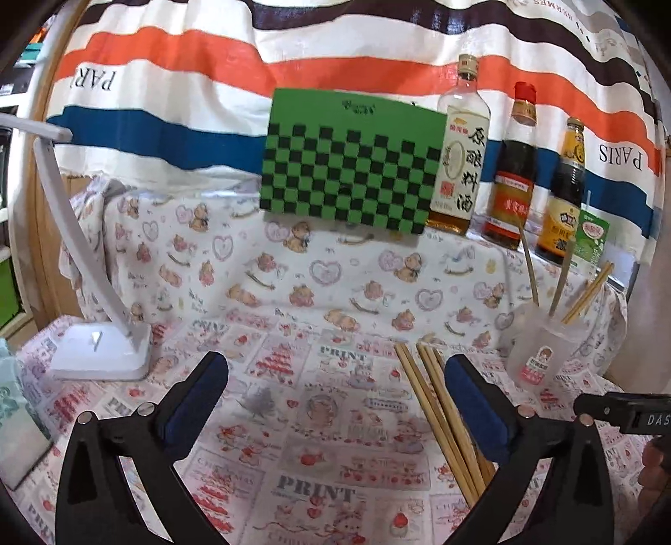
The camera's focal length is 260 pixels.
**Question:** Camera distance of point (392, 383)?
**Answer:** around 24.9 cm

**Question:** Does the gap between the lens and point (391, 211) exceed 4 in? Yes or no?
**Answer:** yes

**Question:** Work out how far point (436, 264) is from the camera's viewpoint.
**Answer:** around 28.7 cm

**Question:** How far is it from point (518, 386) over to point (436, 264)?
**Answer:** around 19.9 cm

